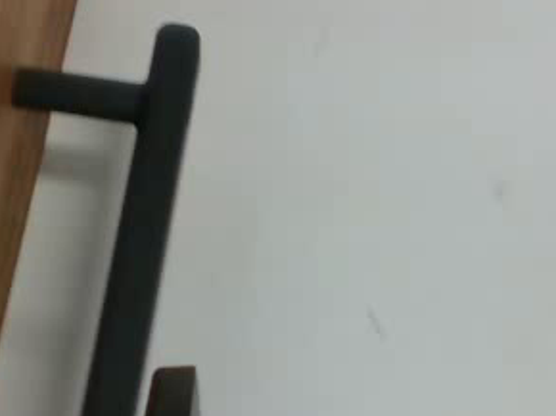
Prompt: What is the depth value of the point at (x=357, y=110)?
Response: 364 mm

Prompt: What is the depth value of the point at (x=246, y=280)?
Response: 341 mm

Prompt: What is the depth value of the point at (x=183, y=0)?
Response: 378 mm

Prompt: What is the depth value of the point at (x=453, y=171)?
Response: 356 mm

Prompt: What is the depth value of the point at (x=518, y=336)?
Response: 335 mm

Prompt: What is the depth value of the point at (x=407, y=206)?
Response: 351 mm

